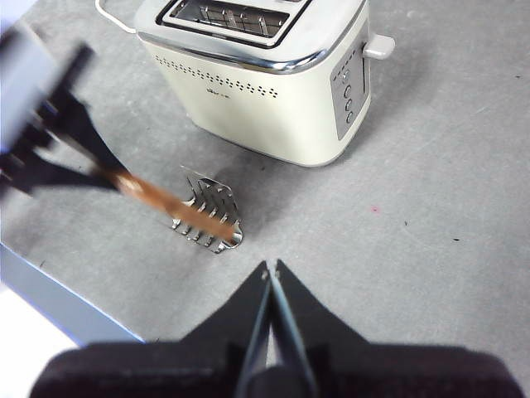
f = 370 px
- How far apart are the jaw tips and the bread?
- about 24.8 cm
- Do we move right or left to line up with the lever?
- right
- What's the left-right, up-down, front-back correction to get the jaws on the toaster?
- 0.6 cm left / 5.3 cm up / 25.9 cm forward
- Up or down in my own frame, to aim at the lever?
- up
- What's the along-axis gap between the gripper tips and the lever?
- about 29.9 cm
